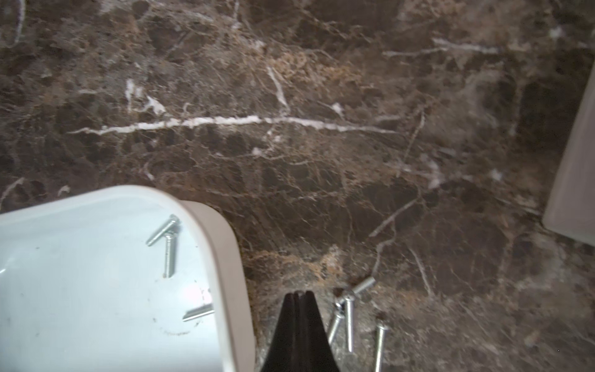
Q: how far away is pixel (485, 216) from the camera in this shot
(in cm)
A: 15.2cm
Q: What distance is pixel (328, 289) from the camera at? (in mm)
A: 160mm
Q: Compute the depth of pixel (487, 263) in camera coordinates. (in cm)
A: 15.0cm
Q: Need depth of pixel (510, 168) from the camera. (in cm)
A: 15.1cm
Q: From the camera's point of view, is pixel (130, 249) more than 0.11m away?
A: yes
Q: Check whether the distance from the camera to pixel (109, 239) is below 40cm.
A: yes
